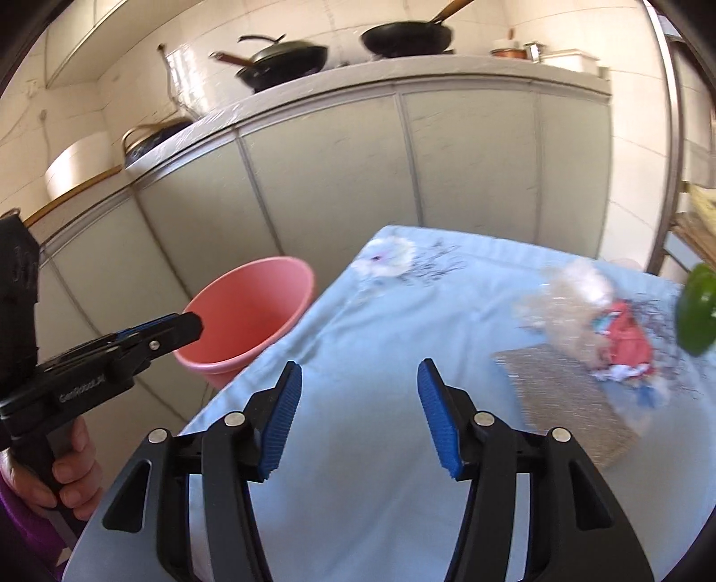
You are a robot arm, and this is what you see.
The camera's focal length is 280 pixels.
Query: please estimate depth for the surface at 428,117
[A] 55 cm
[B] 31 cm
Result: A
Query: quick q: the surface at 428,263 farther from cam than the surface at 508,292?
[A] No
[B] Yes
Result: B
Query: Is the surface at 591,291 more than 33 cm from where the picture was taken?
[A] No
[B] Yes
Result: A
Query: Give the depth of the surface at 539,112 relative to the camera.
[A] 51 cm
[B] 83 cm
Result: A
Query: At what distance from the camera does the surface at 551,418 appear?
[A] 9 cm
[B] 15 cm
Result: B
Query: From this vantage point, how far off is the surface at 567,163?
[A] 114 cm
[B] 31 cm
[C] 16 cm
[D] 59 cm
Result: D
